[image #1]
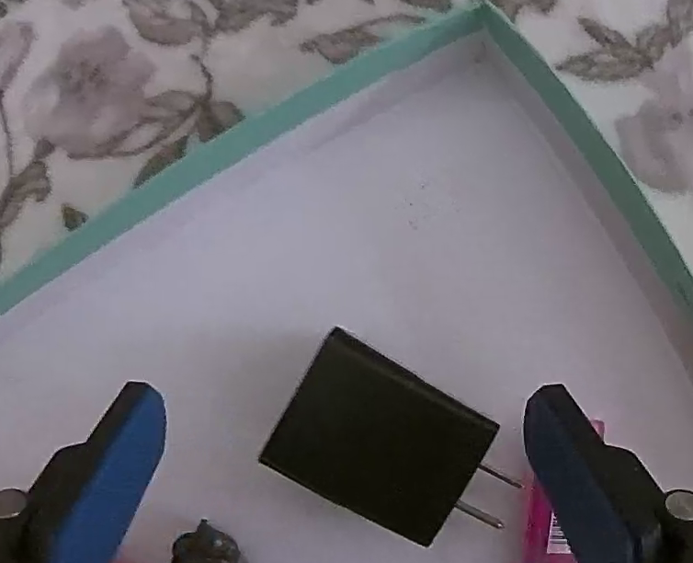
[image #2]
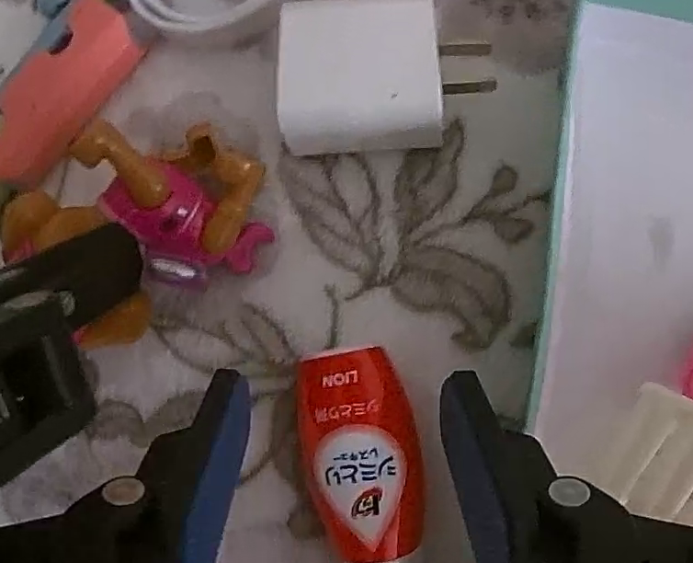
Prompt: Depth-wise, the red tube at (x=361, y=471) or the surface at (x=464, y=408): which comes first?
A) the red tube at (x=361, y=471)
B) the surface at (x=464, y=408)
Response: B

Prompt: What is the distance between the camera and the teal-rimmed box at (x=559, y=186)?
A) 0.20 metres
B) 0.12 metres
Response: B

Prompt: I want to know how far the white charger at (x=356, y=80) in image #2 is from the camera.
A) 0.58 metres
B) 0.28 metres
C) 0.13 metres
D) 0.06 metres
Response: C

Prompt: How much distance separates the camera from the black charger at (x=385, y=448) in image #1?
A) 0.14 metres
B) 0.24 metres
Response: A

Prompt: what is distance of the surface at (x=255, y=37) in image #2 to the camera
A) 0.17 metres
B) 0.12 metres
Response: A

